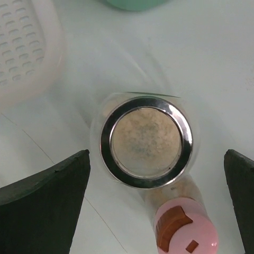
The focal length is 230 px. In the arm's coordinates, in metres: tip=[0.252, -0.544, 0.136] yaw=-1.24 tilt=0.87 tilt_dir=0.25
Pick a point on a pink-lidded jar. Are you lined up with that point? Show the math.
Pink-lidded jar: pixel (185, 230)
Going straight down, the gripper lands at: (154, 151)
Gap right in the picture ≈ 0.022 m
Gap up in the picture ≈ -0.056 m
Picture right, in the arm's axes = (cos(yaw), sin(yaw)) = (cos(-1.24), sin(-1.24)) = (0.325, -0.946)
Picture up, in the arm's axes = (-sin(yaw), cos(yaw)) = (0.946, 0.325)
Move = gap right × picture right + gap up × picture up = 0.022 × (0.325, -0.946) + (-0.056) × (0.946, 0.325) = (-0.046, -0.039) m
Target = tip + move = (0.252, -0.544) + (-0.046, -0.039) = (0.206, -0.583) m
Distance to move = √((-0.046)² + (-0.039)²) = 0.060 m
Lined up (within 0.02 m)? 0.060 ≥ 0.02, so no
